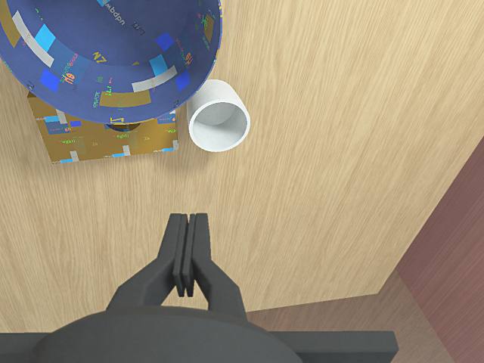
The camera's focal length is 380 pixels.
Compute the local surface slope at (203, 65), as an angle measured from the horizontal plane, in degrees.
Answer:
89
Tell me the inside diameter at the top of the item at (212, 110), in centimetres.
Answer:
5.7
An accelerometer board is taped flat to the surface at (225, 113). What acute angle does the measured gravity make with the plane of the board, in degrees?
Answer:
90
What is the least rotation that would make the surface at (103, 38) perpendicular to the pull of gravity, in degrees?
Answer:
0
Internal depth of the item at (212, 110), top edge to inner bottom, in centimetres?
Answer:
4.2
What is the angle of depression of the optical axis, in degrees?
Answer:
46
